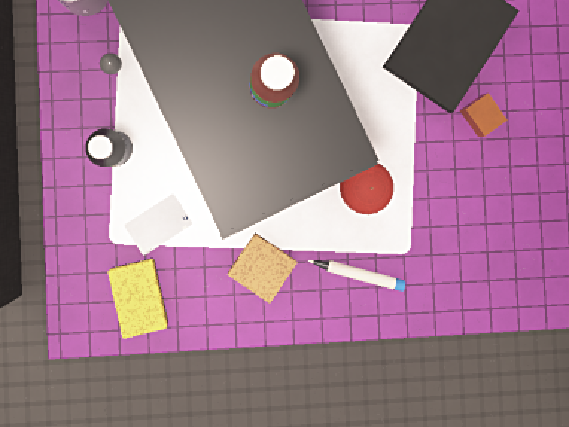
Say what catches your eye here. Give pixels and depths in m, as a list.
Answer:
- bottle (273, 79): 0.664 m
- sponge (137, 298): 1.078 m
- box (450, 39): 1.083 m

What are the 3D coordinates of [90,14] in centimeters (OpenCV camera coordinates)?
(-28.1, -28.8, 105.6)

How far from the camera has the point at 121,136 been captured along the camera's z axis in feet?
3.335

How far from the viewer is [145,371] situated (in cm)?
175.8

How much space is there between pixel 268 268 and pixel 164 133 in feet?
0.817

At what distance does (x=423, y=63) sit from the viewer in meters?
1.083

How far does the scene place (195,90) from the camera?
0.788 metres

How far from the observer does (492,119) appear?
3.565ft

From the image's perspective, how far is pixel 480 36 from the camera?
1.086 metres

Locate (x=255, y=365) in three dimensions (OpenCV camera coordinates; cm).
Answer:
(-6.7, 34.8, 177.2)

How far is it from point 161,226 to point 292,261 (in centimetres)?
19.8

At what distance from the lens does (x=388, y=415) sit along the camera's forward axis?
1.800 metres

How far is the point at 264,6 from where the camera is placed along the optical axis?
78.6cm
